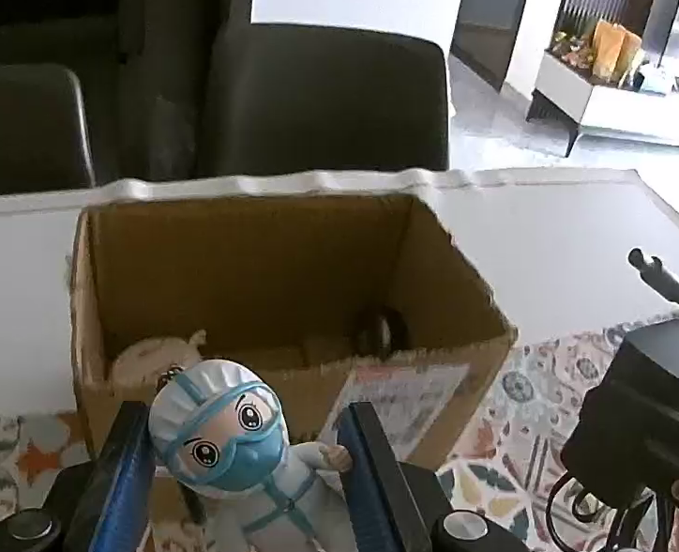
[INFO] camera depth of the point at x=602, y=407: 0.138 metres
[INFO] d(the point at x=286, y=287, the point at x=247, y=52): 0.480 metres
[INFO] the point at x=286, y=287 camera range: 0.434 metres
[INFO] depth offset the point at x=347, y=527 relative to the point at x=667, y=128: -2.597 metres
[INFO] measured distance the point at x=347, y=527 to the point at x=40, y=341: 0.412 metres
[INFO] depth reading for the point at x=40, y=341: 0.437 metres
